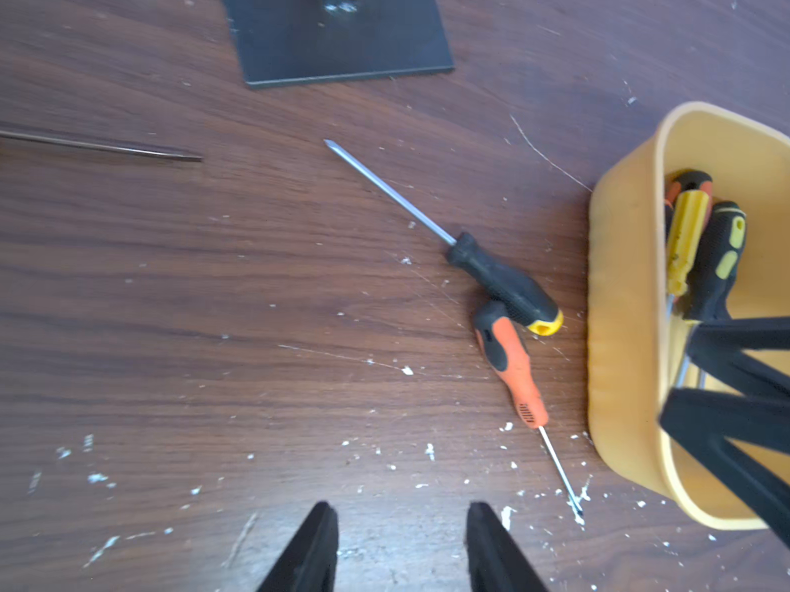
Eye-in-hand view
hand move to the black-and-yellow screwdriver at pixel [509, 284]: 2.8 inches right / 0.3 inches up / 5.5 inches forward.
the orange-handled screwdriver at pixel [502, 347] horizontal side vs hand: Right.
the orange-handled screwdriver at pixel [502, 347] depth along approach from fingertips: 4.6 inches.
the yellow end cap at pixel [545, 328] left/right of gripper: Right.
forward gap from fingertips along the approach axis to the yellow end cap at pixel [545, 328]: 5.3 inches.
